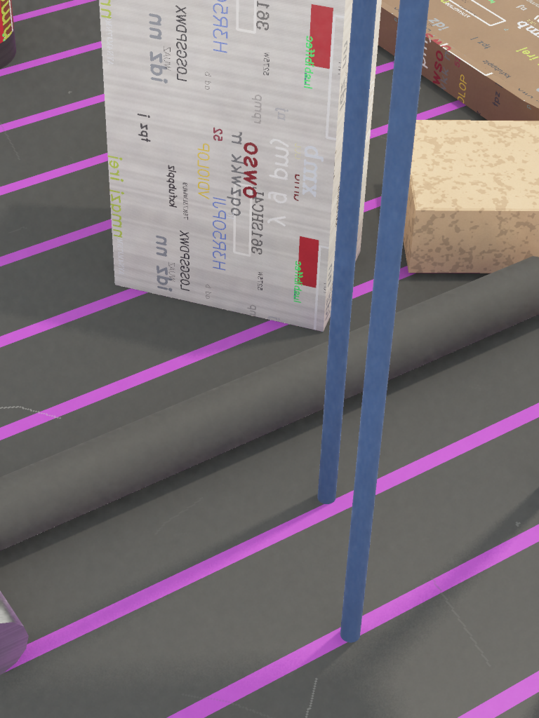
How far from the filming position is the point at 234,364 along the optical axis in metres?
0.607

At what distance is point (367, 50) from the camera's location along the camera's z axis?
0.422 metres

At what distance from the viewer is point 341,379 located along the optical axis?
507 mm

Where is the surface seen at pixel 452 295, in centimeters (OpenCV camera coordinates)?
(7.7, -2.7, 60.6)

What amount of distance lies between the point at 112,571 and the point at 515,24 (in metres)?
0.454

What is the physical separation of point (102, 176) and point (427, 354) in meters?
0.208

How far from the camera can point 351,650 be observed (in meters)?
0.497

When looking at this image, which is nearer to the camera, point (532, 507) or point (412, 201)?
point (532, 507)

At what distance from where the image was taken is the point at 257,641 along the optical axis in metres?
0.498

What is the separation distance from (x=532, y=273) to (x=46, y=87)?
30.0 cm

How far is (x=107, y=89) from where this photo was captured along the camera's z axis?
579 mm

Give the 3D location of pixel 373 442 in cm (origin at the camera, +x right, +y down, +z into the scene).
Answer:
(3.1, 2.5, 43.6)

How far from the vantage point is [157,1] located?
546mm

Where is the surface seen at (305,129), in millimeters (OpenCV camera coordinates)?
(14, -90, 561)

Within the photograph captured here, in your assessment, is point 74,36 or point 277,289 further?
point 74,36

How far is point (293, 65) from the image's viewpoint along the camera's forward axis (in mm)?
545

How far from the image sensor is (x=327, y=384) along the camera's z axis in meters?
0.510

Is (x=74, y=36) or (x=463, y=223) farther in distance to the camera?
(x=74, y=36)

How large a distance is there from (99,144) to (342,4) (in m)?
0.239

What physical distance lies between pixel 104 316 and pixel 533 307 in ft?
0.610

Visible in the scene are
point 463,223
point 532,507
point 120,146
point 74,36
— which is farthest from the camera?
point 74,36

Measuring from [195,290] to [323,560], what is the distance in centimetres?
15.7

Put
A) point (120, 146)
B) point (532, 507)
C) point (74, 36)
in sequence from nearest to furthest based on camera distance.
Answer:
point (532, 507)
point (120, 146)
point (74, 36)
